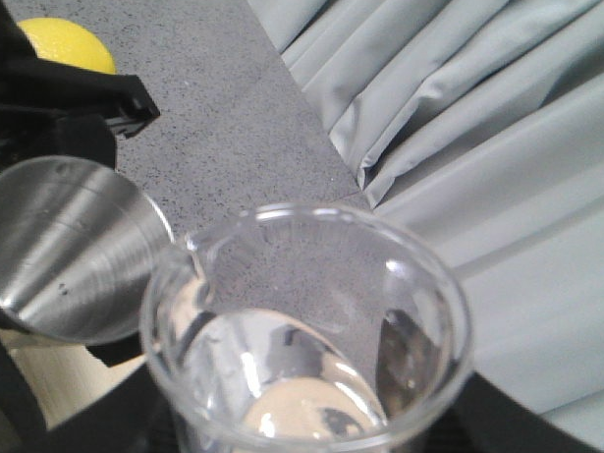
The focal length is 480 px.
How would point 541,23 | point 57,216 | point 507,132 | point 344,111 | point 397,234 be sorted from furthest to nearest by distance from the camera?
1. point 344,111
2. point 507,132
3. point 541,23
4. point 57,216
5. point 397,234

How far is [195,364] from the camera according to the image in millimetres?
91

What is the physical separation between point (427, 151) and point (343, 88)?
0.13 metres

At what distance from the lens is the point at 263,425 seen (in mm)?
99

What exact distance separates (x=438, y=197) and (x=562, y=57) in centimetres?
17.9

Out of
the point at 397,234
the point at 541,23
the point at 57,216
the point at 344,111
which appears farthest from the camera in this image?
the point at 344,111

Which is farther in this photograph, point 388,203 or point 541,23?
point 388,203

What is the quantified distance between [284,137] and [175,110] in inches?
5.53

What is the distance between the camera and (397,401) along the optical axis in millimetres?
101

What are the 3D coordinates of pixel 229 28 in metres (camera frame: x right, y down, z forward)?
(-0.084, -0.227, 0.552)

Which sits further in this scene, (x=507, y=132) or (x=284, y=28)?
(x=284, y=28)

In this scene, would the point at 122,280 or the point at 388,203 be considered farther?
the point at 388,203

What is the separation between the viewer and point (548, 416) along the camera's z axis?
0.56 meters

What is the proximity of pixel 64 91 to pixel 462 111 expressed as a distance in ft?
1.41

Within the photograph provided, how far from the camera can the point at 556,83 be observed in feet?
1.50

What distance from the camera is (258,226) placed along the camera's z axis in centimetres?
8.9

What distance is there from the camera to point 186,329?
0.284 ft

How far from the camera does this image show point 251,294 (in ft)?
0.30

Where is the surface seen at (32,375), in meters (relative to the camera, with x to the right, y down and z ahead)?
(-0.125, 0.069, 0.228)

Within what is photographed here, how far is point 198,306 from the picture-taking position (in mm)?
86

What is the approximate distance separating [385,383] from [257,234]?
47 mm

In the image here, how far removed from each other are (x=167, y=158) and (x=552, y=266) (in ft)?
1.37

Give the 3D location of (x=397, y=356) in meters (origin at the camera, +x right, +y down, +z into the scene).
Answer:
(0.020, 0.027, 0.100)
